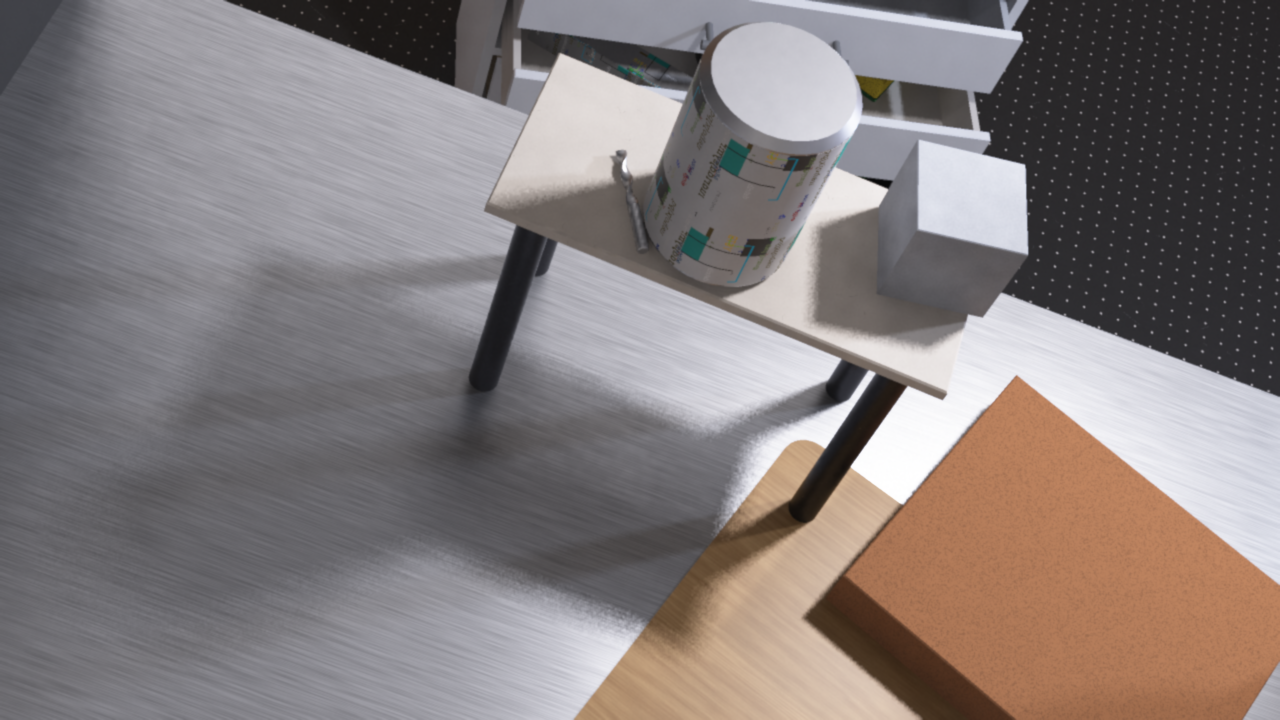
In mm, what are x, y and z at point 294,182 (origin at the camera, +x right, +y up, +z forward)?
(-195, 100, 1032)

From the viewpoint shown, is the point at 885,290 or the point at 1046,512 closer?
the point at 885,290

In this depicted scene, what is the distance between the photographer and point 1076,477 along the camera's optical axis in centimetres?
101.7

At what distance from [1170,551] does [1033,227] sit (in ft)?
4.822

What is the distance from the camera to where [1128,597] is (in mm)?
983

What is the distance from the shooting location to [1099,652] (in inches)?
37.82

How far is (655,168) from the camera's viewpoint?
891 mm

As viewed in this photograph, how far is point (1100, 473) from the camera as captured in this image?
1.022 meters

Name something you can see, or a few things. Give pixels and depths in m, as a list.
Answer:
- block [952,229]: 0.843 m

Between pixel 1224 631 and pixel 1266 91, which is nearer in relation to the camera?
pixel 1224 631

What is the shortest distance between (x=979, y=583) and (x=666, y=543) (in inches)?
6.57

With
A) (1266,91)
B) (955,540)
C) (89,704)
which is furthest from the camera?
(1266,91)

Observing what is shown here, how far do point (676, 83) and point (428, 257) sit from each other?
3.478 ft

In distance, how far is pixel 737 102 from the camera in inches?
30.58

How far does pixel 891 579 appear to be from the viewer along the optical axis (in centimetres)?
95.4

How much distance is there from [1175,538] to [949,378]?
227 mm

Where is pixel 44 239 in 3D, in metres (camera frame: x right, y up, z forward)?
(-0.318, 0.064, 0.974)

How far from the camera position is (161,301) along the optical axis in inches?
38.24
